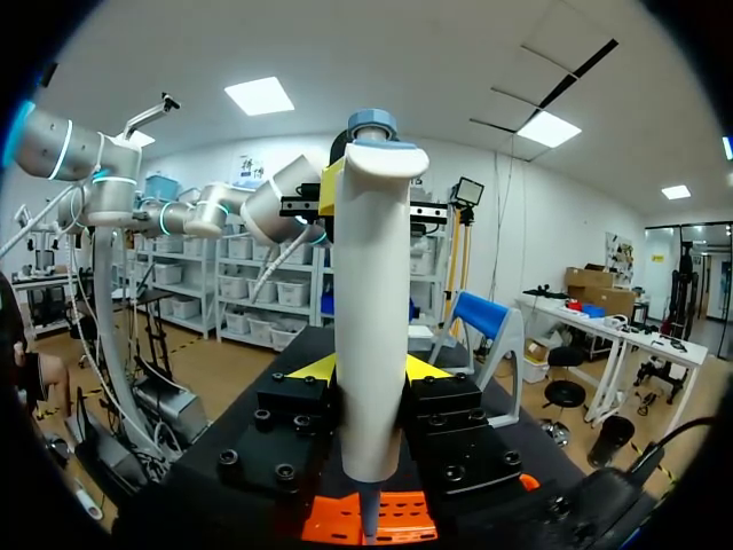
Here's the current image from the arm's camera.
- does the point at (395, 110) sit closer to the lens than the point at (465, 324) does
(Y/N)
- N
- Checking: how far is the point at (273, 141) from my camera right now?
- 2.70 m
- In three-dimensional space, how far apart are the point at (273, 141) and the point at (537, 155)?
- 3.54 m
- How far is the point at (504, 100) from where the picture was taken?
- 1.57 m
